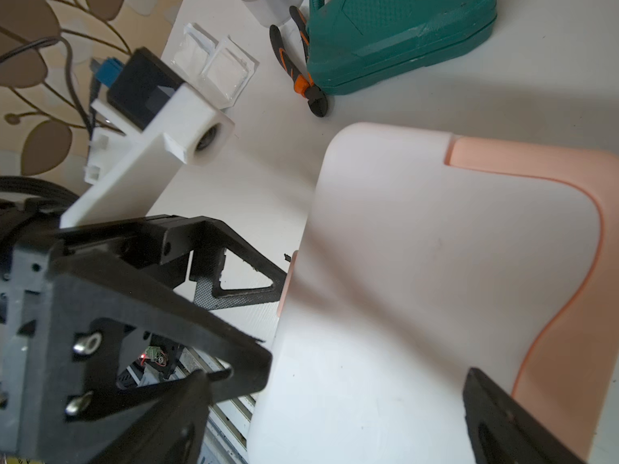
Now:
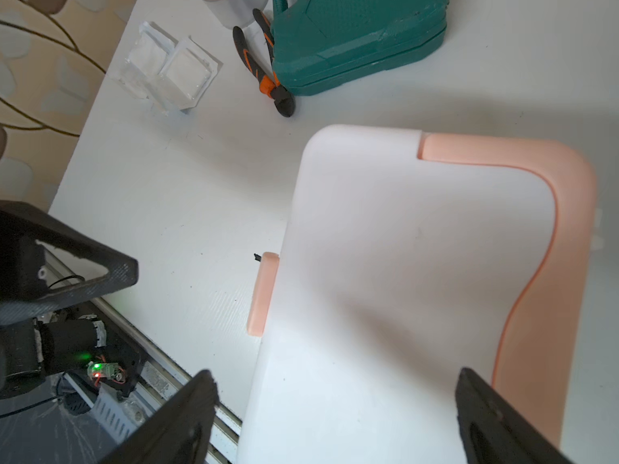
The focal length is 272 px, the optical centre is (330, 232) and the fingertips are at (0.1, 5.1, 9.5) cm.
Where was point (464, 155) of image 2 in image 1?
[498, 163]
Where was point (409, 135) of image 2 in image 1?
[437, 138]
